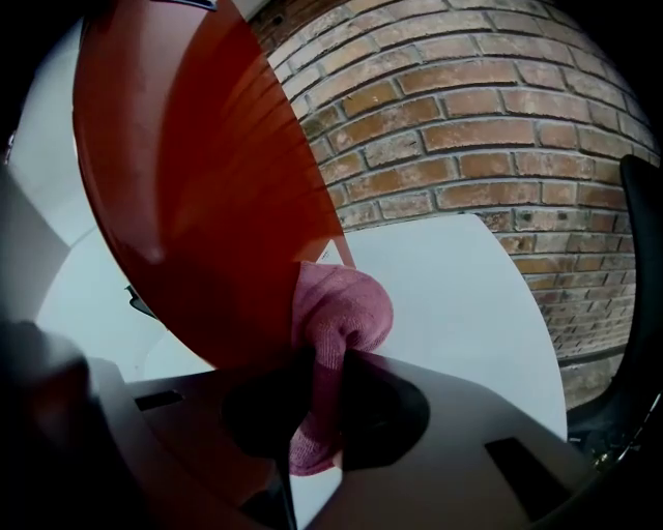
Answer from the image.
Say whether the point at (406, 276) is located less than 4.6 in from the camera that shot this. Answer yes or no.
no
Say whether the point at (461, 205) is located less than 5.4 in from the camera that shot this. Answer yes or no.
no
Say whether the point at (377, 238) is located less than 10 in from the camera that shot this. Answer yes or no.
no
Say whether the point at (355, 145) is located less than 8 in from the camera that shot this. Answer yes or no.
no
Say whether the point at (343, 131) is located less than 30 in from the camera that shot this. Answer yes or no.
yes
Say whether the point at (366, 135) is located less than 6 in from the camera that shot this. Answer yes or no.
no
